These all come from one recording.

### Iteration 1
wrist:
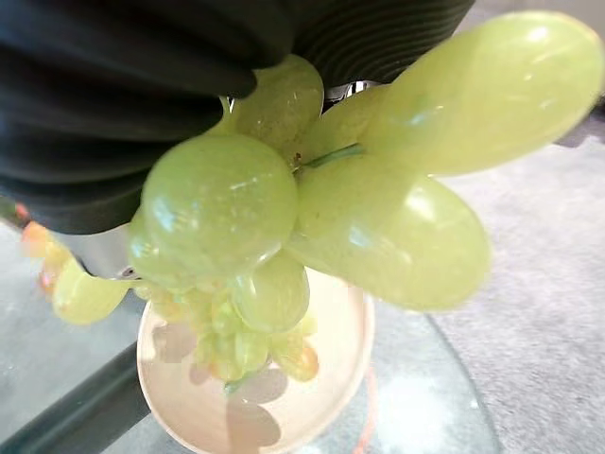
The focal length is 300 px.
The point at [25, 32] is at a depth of 3.5 cm.

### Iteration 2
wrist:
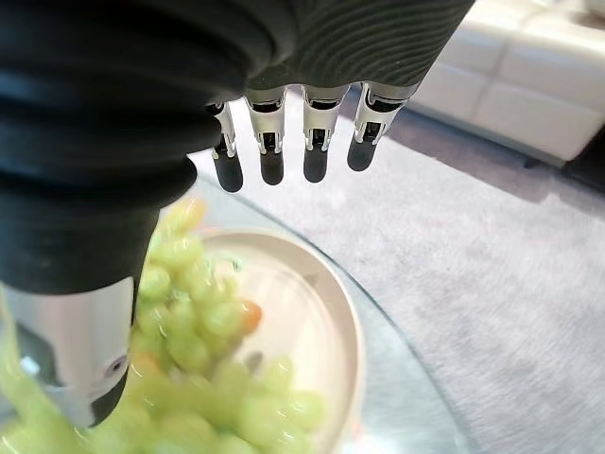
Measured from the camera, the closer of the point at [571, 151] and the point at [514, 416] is the point at [514, 416].
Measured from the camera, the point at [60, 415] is 19.1 cm away.
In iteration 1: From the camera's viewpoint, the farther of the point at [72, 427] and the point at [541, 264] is the point at [541, 264].
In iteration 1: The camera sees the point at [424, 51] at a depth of 6.5 cm.
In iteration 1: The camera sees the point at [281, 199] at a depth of 6.2 cm.
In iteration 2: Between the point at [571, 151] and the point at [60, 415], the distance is 126.3 cm.
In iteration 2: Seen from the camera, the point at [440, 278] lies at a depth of 76.3 cm.
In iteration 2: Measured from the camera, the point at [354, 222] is 85.2 cm away.
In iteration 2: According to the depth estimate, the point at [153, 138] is 5.6 cm from the camera.
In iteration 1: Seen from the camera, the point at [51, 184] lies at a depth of 5.2 cm.
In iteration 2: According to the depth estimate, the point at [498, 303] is 73.1 cm from the camera.
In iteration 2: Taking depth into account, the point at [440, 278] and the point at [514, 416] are 30.7 cm apart.
